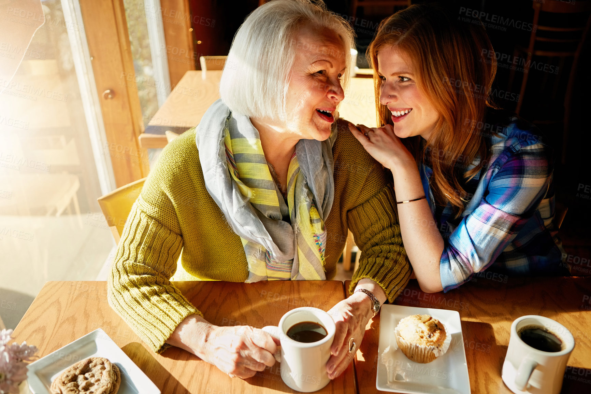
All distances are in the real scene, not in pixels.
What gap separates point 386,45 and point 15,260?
1777 millimetres

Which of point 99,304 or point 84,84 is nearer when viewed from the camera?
point 99,304

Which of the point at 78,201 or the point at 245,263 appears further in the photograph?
the point at 78,201

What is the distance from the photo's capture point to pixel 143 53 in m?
3.30

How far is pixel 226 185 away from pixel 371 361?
62 centimetres

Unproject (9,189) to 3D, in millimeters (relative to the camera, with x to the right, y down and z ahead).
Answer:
(-1221, -31, 1891)

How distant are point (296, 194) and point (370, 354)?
0.57 m

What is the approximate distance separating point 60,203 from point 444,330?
2117 millimetres

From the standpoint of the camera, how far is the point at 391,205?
1445 mm

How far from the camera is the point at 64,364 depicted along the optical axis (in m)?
1.01

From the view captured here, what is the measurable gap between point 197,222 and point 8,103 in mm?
1118

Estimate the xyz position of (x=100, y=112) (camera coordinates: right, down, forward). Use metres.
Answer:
(-1.29, -0.56, 2.93)

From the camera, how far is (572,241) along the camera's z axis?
306 cm

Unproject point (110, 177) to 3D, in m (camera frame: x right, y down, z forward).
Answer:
(-1.30, -0.14, 3.09)

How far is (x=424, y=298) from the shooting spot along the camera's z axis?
128 centimetres

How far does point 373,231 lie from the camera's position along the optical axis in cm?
145

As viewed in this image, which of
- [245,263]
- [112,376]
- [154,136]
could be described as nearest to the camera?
[112,376]

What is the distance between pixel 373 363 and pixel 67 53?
2372mm

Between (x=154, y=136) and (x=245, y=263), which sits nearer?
(x=245, y=263)

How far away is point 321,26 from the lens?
129 cm

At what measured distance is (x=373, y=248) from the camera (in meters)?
1.42

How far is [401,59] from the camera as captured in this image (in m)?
1.33

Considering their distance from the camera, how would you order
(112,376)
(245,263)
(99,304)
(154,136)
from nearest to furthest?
1. (112,376)
2. (99,304)
3. (245,263)
4. (154,136)
